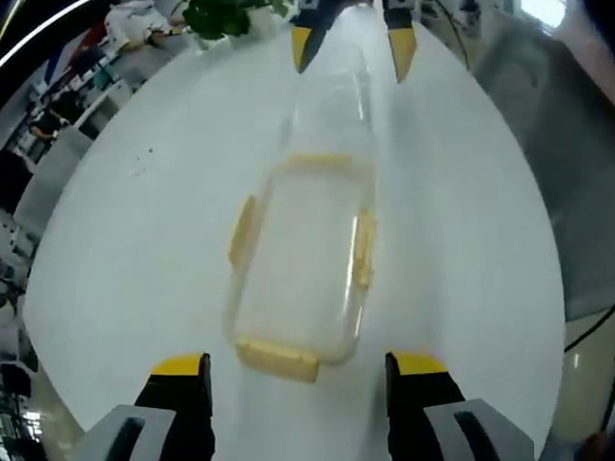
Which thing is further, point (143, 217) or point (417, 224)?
point (143, 217)

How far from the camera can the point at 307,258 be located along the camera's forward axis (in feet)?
0.65

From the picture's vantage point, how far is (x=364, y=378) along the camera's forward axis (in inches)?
5.67

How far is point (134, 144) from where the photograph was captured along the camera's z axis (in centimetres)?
42.1

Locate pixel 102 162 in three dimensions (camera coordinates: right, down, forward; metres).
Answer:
(-0.557, -0.198, 0.455)

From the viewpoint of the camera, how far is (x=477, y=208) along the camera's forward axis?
18.4cm

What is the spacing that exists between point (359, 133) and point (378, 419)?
28.1cm

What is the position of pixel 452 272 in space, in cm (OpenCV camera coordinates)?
(11.8, 3.2, 16.5)

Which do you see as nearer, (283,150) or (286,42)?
(283,150)

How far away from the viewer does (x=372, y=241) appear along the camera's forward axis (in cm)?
19.3

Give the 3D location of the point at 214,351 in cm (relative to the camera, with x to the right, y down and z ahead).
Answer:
(-8.0, 10.3, 17.5)

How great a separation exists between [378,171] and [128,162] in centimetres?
47.7

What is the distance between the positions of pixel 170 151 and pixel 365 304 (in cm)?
37.9

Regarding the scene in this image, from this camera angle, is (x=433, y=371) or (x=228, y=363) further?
(x=228, y=363)

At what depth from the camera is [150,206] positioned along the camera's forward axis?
0.29 metres

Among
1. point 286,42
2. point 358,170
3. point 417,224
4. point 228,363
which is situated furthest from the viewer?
point 286,42

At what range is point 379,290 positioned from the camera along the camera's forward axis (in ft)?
0.57

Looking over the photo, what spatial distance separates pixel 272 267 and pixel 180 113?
43.3 centimetres

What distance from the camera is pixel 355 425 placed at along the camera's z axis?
0.416ft

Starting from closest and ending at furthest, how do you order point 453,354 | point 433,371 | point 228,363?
point 433,371
point 453,354
point 228,363

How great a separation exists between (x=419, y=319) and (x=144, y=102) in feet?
3.03

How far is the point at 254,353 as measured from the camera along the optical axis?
168mm

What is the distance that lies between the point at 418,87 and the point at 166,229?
40.7 cm
